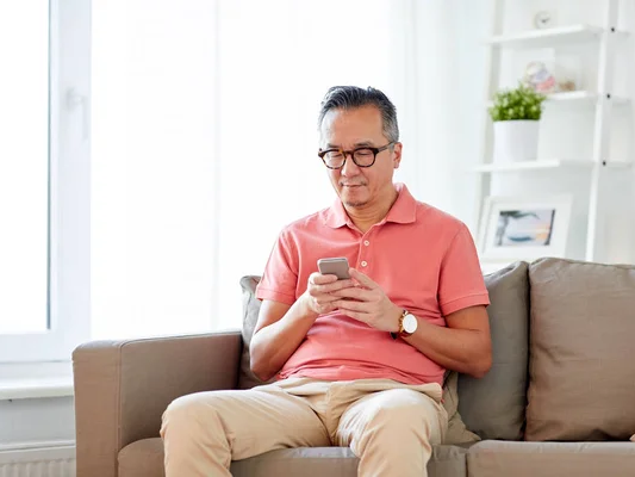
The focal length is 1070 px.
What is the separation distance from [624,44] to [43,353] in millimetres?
2097

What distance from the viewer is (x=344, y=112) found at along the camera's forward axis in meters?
2.40

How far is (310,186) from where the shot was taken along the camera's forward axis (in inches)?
140

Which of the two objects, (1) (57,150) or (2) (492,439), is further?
(1) (57,150)

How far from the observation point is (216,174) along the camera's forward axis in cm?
333

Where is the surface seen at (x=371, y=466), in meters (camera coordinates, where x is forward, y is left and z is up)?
(1.98, -0.10, -0.42)

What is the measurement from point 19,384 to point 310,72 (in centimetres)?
138

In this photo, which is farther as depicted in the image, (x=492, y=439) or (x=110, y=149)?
(x=110, y=149)

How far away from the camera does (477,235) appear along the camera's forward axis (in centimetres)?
372

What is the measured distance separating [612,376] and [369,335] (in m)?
0.56

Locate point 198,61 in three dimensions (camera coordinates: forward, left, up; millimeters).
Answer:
(3323, 369, 548)

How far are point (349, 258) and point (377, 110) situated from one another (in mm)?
340

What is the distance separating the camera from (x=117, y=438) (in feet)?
7.43

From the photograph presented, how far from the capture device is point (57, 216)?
3.18 metres

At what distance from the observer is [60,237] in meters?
3.18

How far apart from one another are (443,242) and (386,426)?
57cm

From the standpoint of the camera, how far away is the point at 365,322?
229 centimetres

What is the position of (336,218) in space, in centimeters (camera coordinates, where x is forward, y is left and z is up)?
(251, -4, 5)

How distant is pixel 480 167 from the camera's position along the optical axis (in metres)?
3.69

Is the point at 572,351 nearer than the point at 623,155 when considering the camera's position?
Yes

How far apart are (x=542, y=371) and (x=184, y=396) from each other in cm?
83
